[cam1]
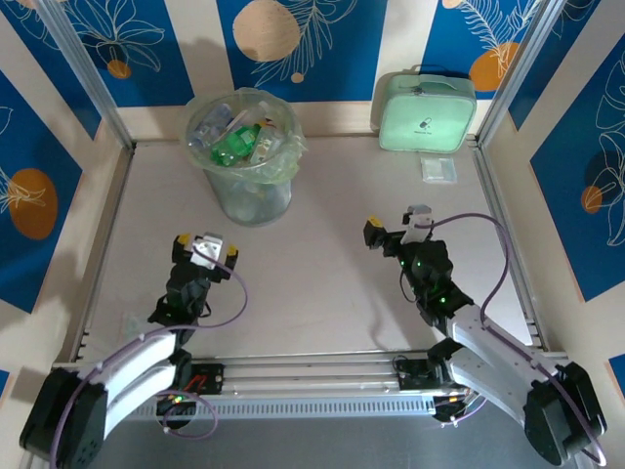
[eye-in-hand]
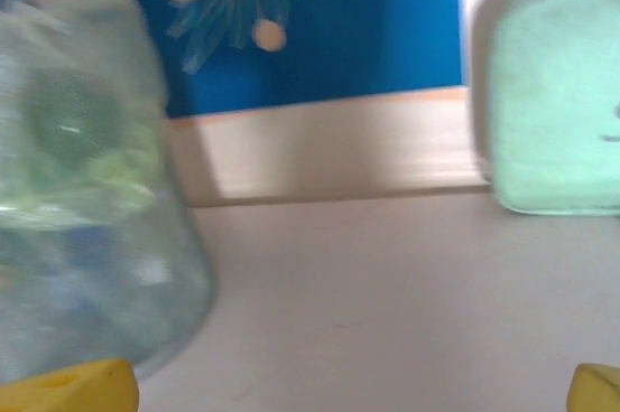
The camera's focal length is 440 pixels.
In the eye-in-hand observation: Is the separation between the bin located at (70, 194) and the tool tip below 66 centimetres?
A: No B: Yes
B
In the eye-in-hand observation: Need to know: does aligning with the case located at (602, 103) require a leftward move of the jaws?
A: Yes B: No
B
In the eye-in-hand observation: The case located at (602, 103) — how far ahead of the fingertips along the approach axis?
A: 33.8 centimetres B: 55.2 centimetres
A
